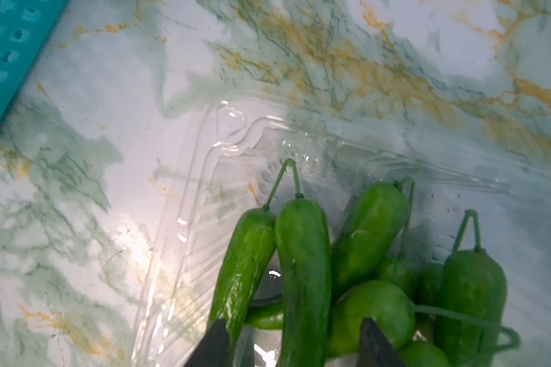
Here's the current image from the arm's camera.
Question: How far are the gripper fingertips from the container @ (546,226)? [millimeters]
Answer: 135 mm

